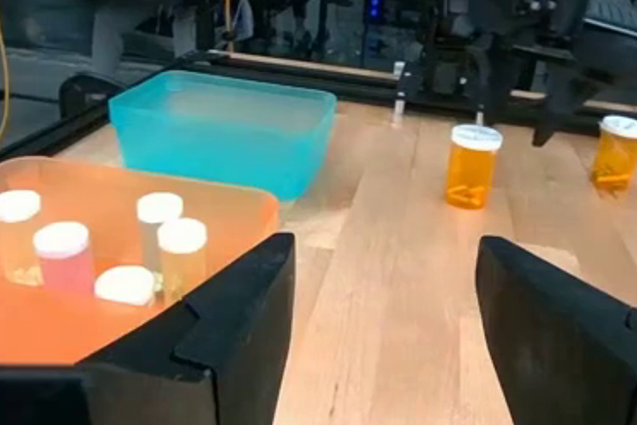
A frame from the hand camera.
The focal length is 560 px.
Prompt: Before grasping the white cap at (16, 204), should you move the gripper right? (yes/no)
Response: no

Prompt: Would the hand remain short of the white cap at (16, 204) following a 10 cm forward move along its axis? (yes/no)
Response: yes

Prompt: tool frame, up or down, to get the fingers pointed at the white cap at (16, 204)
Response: down

